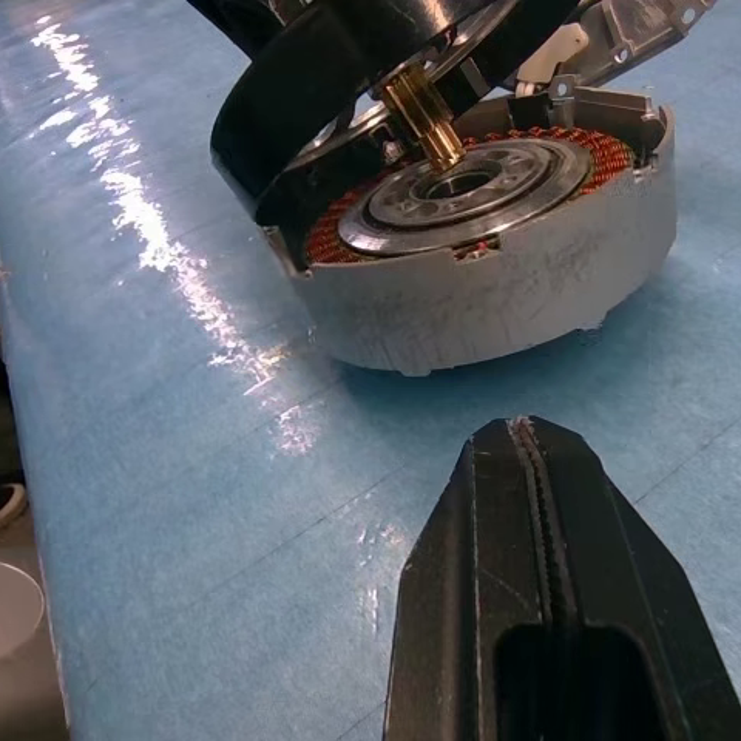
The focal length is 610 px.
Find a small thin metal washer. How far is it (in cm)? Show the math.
Location: (510, 181)
Edges: (339, 235), (590, 158)
Size in the image = √((590 − 339)² + (235 − 158)²) = 263 px
Actual size ≈ 6.1 cm
Distance = focal length × actual size ÷ size in the image = 610 × 6.1 ÷ 263 = 14.1 cm
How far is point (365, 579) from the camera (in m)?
0.12
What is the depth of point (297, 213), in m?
0.15
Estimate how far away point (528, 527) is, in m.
0.07
